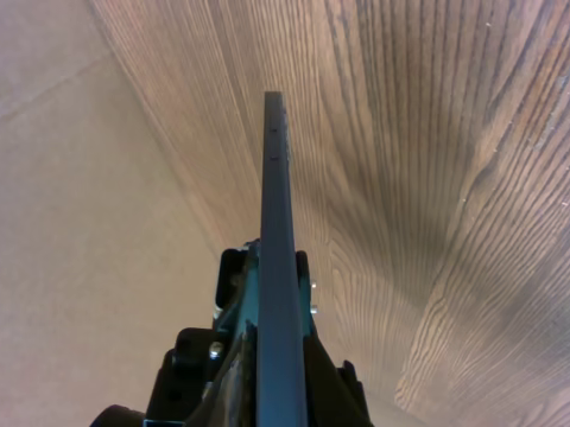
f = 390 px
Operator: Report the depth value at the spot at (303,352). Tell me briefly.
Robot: The distance from the camera to the spot at (303,352) is 8 centimeters.
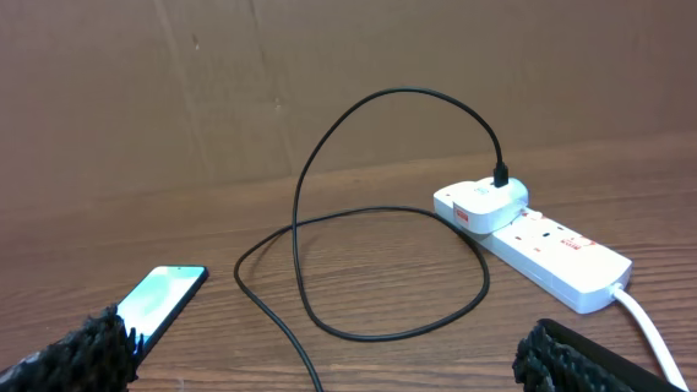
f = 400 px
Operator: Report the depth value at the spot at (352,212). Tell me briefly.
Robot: The distance from the camera to the spot at (352,212) is 51 centimeters.
